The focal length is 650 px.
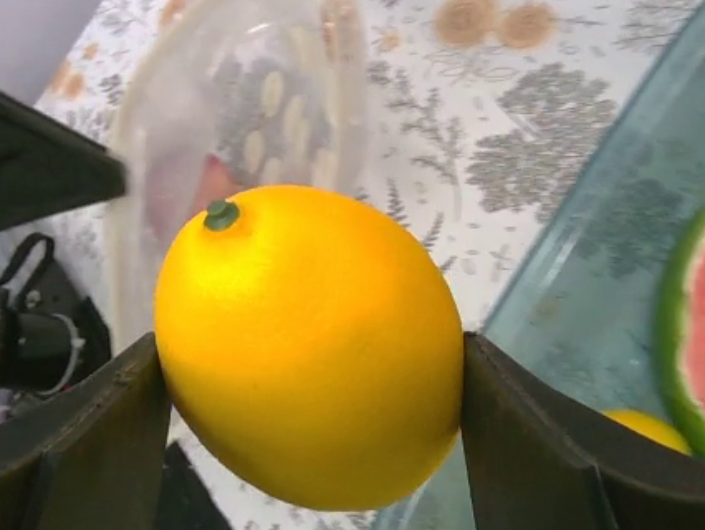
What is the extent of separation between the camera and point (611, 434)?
0.090 metres

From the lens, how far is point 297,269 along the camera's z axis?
0.117 meters

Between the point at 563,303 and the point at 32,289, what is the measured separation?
0.449m

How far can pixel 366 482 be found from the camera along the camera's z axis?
0.126 metres

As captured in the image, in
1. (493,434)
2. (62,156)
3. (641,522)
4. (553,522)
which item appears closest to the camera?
(641,522)

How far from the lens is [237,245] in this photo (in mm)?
119

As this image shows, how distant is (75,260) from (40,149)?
37.4 centimetres

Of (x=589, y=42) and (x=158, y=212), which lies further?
(x=589, y=42)

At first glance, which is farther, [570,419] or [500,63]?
[500,63]

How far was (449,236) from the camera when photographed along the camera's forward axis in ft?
1.234

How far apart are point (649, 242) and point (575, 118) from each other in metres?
0.080

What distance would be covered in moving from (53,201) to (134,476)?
0.448 ft

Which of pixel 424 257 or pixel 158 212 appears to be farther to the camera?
pixel 158 212

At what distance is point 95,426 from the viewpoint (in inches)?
3.58

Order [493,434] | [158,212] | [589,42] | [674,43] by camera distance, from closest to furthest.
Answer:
1. [493,434]
2. [158,212]
3. [674,43]
4. [589,42]

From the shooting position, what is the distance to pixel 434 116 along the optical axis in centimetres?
40.0

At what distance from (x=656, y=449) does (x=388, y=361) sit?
4.7 centimetres

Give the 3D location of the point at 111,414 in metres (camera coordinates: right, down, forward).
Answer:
(-0.037, 0.023, 0.098)

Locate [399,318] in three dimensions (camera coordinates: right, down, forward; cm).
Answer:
(0.9, 1.0, 12.0)

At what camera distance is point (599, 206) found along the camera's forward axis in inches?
13.22

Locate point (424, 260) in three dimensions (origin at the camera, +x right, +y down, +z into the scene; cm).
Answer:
(1.4, -0.1, 13.2)

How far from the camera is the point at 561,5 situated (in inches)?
14.71

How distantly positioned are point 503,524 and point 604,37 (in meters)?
0.318
